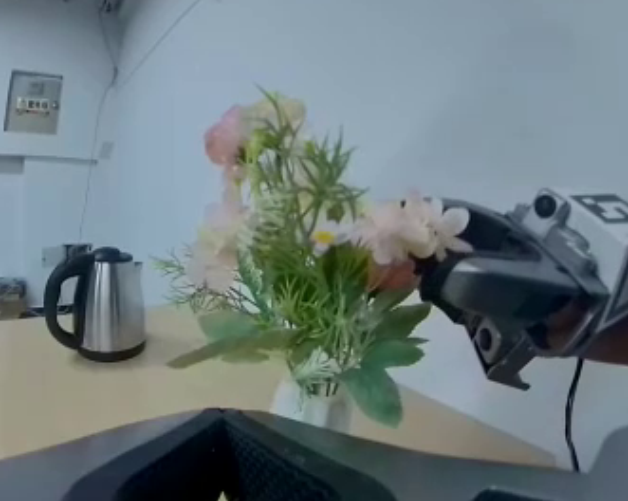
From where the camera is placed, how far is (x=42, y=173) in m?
1.601

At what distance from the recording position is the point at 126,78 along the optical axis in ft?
5.543

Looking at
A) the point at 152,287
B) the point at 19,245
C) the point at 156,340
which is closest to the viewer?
the point at 156,340

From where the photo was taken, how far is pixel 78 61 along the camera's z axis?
1.656m

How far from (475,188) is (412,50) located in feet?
1.045

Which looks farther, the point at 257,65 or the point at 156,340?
the point at 257,65

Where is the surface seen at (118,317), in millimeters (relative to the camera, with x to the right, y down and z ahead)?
(-355, 125, 435)

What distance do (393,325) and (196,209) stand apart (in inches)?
41.78

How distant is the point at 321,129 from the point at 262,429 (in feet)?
2.417

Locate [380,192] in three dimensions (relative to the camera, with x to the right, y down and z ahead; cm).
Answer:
(14.4, -12.3, 63.9)

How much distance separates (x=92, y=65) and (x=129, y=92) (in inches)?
29.33

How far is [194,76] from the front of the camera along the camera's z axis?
1.097 metres

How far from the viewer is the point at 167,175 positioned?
1237 millimetres

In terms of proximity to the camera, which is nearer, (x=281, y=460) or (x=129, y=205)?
(x=281, y=460)

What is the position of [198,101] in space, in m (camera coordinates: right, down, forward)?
(-0.447, -0.645, 1.076)

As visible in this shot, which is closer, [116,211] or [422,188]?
[422,188]

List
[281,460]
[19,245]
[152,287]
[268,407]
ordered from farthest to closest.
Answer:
[19,245] → [152,287] → [268,407] → [281,460]

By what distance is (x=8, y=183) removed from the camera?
1.405 metres

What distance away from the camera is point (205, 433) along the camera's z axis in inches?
3.17

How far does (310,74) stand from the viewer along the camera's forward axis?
0.738 metres

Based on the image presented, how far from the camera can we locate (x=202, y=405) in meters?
0.386

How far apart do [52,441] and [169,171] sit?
4.087 ft

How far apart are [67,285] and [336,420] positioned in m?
2.724
